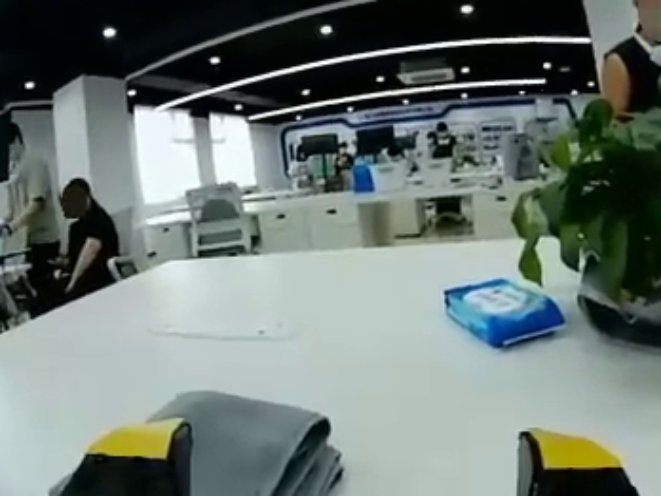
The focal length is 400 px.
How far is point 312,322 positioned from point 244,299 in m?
0.220

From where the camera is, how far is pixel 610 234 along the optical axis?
338 mm

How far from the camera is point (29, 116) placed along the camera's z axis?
3595 millimetres

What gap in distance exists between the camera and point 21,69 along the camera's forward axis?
3.017 m

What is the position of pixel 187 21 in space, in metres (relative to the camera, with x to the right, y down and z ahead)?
(-1.434, -2.210, 3.315)

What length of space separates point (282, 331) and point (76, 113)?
4.320 m

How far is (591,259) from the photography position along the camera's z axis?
38.3 centimetres

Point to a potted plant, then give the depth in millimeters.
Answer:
[642,213], 307 millimeters

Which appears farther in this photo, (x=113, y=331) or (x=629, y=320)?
(x=113, y=331)

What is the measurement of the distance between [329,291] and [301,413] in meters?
0.478

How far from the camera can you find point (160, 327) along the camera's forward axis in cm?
66.8

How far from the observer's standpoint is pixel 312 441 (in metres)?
0.269

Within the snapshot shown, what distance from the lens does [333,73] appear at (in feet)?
16.610

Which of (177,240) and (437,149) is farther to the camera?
(437,149)

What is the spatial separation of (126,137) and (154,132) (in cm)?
86.4

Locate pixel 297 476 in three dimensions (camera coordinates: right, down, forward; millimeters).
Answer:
(-24, 156, 243)

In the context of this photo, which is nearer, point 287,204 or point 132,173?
point 287,204

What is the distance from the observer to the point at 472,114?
490.1cm
